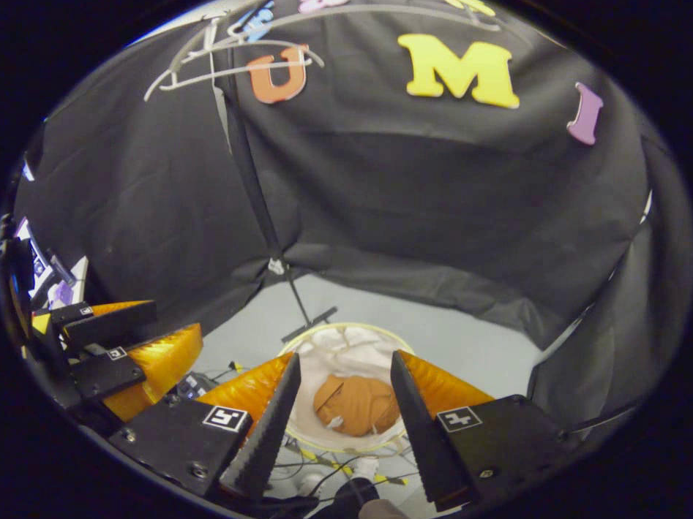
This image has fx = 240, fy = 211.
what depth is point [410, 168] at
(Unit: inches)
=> Point [410, 168] sits about 26.8 inches away.
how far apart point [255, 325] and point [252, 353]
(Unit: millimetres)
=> Approximately 170 millimetres.
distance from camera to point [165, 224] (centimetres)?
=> It's roughly 86.8 centimetres from the lens.
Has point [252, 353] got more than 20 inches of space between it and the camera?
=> Yes
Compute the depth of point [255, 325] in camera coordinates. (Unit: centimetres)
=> Close to 102.6 centimetres.
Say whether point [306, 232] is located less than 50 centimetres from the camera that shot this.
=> No
